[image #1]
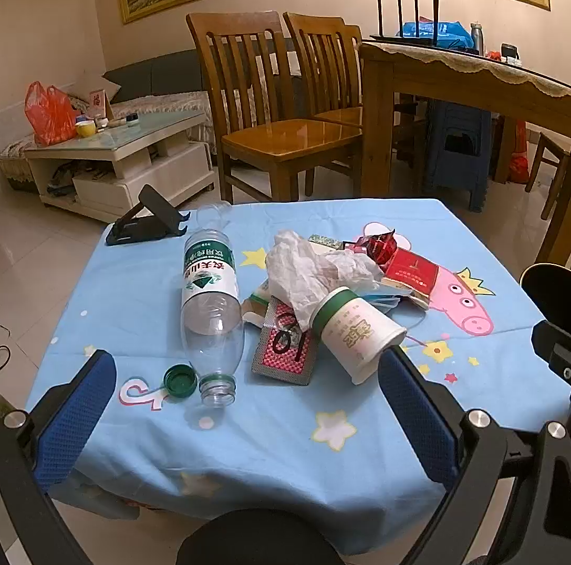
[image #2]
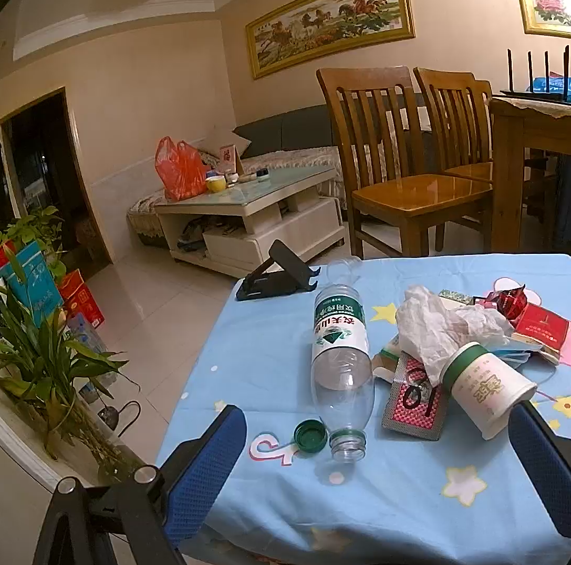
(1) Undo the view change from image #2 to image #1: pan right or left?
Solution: left
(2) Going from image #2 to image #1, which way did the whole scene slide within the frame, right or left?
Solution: left
